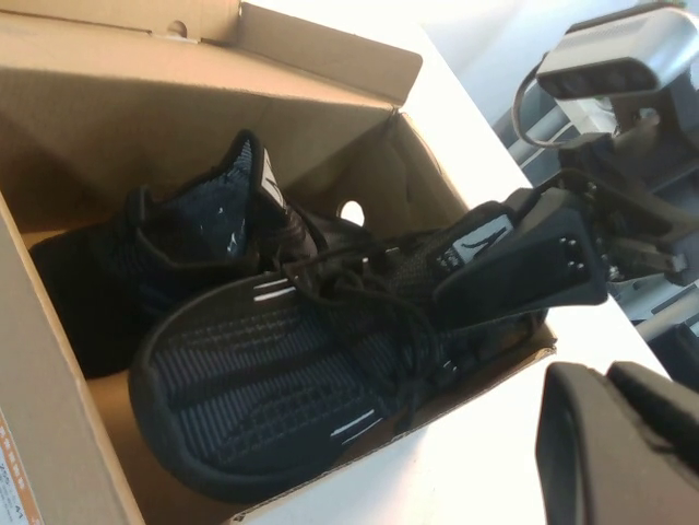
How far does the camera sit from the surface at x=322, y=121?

0.448 m

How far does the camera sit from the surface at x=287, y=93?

0.403 m

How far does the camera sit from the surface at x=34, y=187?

0.352 m

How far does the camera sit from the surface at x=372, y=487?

0.443 m

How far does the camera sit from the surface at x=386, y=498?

0.446 m

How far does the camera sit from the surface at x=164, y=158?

0.385 m

